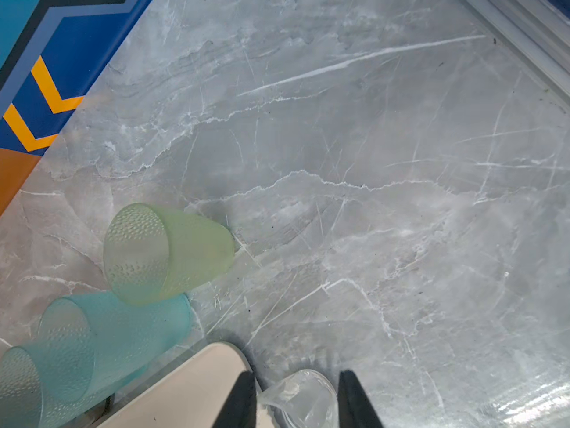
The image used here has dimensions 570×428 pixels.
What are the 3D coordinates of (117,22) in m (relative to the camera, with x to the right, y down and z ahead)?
(-0.232, -0.251, 0.431)

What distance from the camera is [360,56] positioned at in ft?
0.888

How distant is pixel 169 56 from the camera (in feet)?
1.254

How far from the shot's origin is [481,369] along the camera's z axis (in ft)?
0.700

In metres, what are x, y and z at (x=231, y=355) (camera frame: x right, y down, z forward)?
(-0.054, 0.136, 0.306)

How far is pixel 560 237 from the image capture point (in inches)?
7.75

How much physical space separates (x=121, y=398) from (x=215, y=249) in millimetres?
254

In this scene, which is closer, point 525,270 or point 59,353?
point 525,270

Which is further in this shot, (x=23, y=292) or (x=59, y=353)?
(x=23, y=292)

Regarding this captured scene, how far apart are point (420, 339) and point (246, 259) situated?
0.583 feet

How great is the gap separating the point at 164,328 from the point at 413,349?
0.233 meters

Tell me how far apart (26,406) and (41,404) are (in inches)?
1.41

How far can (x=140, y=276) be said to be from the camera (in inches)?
9.47

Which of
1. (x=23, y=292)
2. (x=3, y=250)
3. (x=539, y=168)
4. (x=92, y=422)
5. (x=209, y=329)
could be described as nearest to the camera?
(x=539, y=168)

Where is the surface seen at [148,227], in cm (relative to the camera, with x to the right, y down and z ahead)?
(-10.7, 1.0, 23.9)

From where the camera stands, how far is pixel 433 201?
9.27 inches

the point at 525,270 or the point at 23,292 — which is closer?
the point at 525,270

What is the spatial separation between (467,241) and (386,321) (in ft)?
0.293

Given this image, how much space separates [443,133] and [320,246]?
139 millimetres

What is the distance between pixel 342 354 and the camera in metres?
0.261

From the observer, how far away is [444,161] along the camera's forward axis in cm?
23.4

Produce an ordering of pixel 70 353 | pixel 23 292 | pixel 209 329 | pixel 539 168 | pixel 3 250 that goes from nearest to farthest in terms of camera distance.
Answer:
pixel 539 168 < pixel 70 353 < pixel 209 329 < pixel 23 292 < pixel 3 250

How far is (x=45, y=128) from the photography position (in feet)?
1.629
